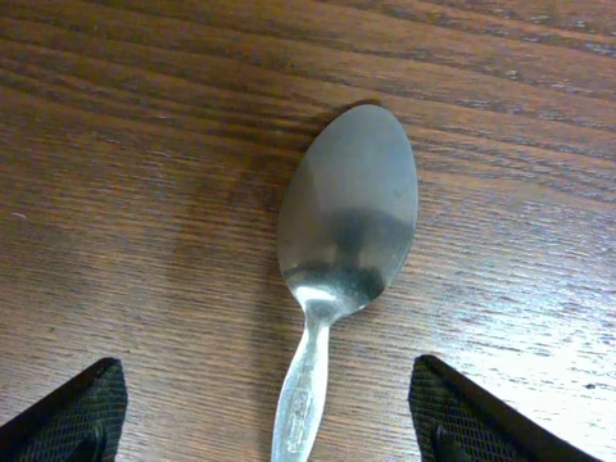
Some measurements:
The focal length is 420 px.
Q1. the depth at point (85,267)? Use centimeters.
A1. 10.3 cm.

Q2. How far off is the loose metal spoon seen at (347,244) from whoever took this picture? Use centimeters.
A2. 9.1 cm.

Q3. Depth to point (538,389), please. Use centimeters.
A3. 12.0 cm.

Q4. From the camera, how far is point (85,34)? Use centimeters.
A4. 8.5 cm.

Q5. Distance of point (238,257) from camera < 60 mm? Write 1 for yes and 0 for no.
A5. 0

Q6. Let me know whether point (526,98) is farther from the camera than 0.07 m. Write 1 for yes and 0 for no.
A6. 1

